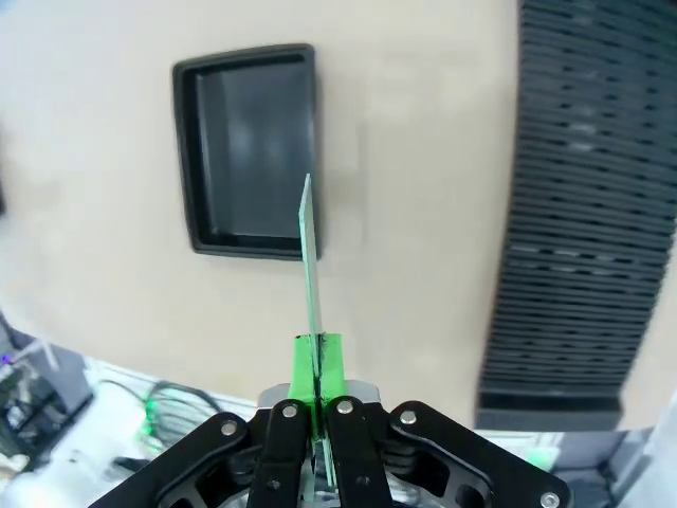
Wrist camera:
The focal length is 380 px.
Looking through the camera, the spot at pixel (556, 171) is about 27.6 cm away.
The estimated depth of the spot at pixel (510, 197) from the camera is 30.9 cm.
The z-distance from the camera to the spot at pixel (488, 216) is 32.4 cm.
The camera's distance to the spot at pixel (306, 468) comes out to 8.2 cm.
The estimated depth of the spot at pixel (242, 464) from the camera is 9.0 cm.
